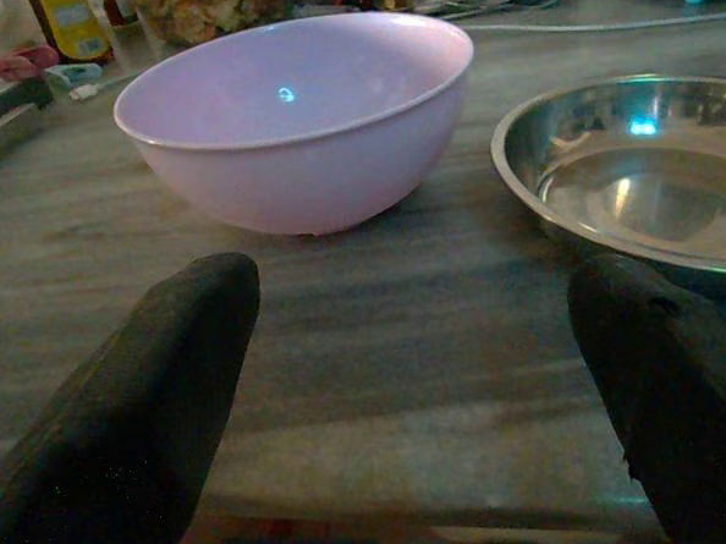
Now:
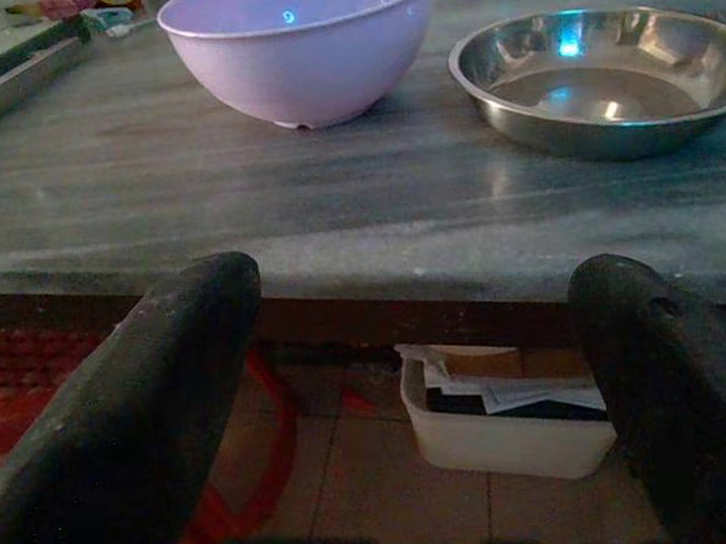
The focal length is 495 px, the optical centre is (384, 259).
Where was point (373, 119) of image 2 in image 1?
[393, 222]
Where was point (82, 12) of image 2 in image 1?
[43, 71]
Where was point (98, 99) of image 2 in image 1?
[51, 186]
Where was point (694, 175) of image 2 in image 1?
out of view
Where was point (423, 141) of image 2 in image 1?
[465, 260]
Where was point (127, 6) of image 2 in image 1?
[96, 61]
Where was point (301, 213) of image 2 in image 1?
[311, 383]
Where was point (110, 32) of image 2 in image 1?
[74, 94]
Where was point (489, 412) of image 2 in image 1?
hidden
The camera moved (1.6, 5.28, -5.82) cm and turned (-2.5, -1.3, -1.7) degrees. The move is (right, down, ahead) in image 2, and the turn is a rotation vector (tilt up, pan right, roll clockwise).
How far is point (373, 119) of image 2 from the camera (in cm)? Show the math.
Same point in image 1: (393, 222)
Lens distortion: small
Corrected for the turn = (393, 222) rotated by (2.5, 1.3, 1.7) degrees = (406, 201)
Parallax in y = 201 − 119 = 82 px
Pixels from centre = 201 − 259 = -58 px
Depth = (focal length × move down − pixels from centre × move ahead) / parallax = (495 × 5.28 − (-58) × (-5.82)) / 82 = (2613.6 − 337.56) / 82 = 2276.04 / 82 = 27.8 cm
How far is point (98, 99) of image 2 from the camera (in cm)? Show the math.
Same point in image 1: (51, 186)
Lens distortion: small
Corrected for the turn = (51, 186) rotated by (2.5, 1.3, 1.7) degrees = (67, 155)
Parallax in y = 155 − 99 = 56 px
Pixels from centre = 155 − 259 = -104 px
Depth = (focal length × move down − pixels from centre × move ahead) / parallax = (495 × 5.28 − (-104) × (-5.82)) / 56 = (2613.6 − 605.28) / 56 = 2008.32 / 56 = 35.9 cm
